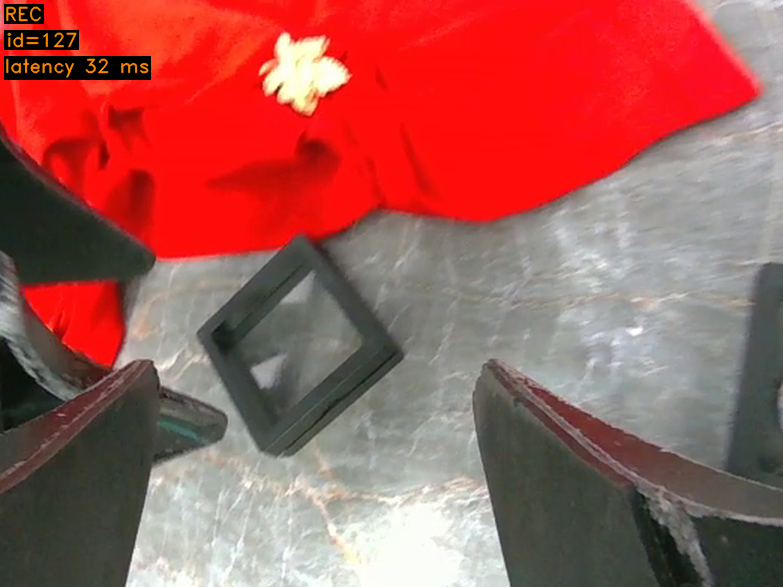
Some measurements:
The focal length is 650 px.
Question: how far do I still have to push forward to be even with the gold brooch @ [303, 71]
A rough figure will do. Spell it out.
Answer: Two hundred one millimetres.

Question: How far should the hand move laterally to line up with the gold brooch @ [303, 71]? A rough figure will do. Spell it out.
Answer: Left seven millimetres.

